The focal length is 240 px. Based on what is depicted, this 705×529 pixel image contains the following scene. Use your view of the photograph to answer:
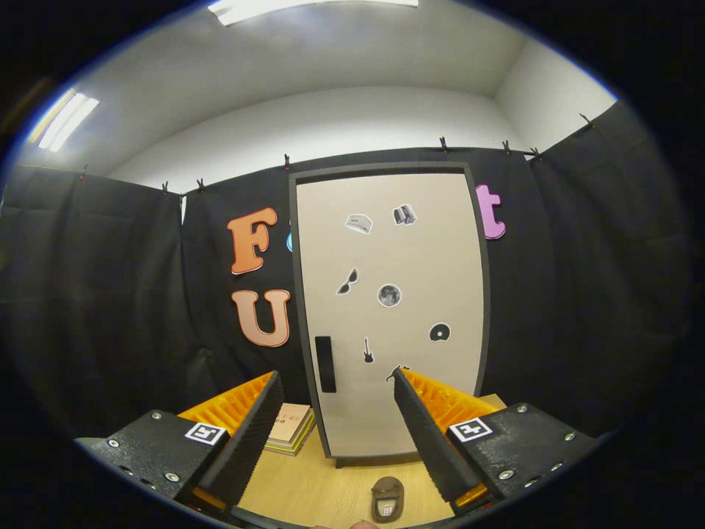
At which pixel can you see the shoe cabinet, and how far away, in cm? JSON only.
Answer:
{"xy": [392, 308], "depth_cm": 43.2}

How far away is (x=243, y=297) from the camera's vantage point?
1.026 metres

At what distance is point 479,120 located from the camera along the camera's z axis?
3.930 ft

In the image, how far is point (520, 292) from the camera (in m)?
0.982

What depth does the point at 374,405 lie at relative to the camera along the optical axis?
0.427 m

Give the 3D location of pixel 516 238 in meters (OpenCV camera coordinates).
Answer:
(0.832, -0.160, 1.007)

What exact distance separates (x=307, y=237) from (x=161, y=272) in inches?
38.50

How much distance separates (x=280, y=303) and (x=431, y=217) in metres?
0.785

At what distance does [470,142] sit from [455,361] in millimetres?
1433

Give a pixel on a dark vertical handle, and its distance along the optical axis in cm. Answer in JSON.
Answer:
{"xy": [325, 364], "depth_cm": 42.9}

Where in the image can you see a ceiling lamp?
(308,6)

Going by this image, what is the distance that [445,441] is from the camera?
6.3 cm

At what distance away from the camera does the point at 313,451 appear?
1.824ft

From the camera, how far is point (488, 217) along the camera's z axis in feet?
3.388

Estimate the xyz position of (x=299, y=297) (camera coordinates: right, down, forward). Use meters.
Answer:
(-0.101, 0.073, 0.451)

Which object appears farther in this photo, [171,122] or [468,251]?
[171,122]

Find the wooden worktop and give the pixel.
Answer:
[315,488]

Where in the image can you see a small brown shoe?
(388, 499)

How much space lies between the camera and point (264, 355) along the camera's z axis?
3.281 ft

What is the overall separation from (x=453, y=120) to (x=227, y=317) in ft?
6.275

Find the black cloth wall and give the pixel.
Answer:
(102, 294)

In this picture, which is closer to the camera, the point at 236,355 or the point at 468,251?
the point at 468,251
